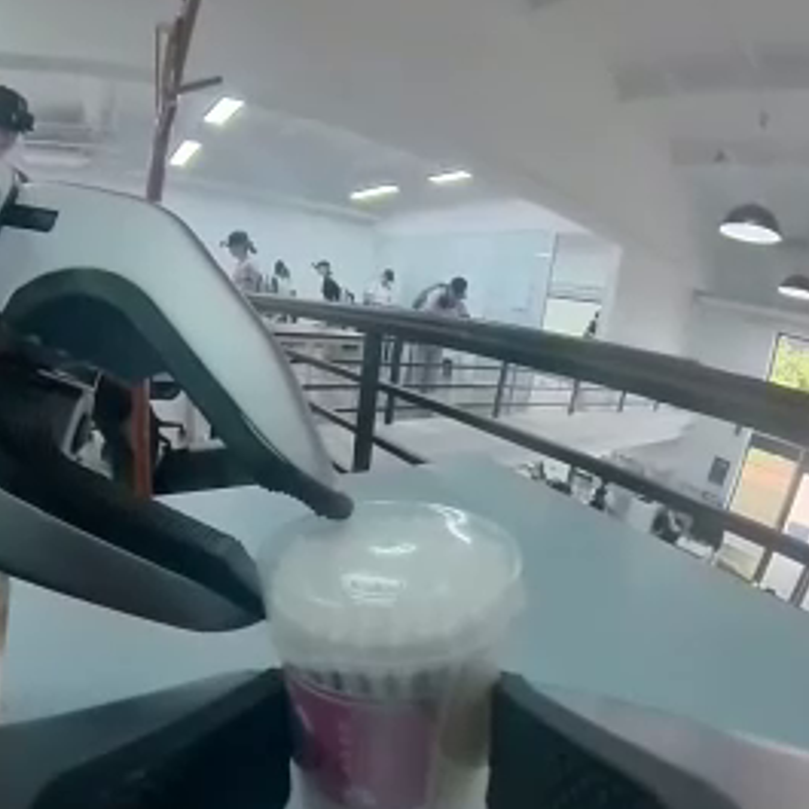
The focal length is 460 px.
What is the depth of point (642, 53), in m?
2.88
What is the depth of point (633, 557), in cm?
61.0
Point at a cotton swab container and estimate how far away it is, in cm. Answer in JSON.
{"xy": [383, 731], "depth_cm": 7.9}
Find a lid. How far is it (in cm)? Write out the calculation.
Position in the image: (395, 569)
Opposite edges: (267, 583), (517, 583)
Span in pixels = 517 − 267 = 250 px
True span ≈ 5.2 cm
Depth = focal length × true span ÷ span in pixels = 460 × 5.2 ÷ 250 = 9.6 cm
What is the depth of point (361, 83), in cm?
286.1
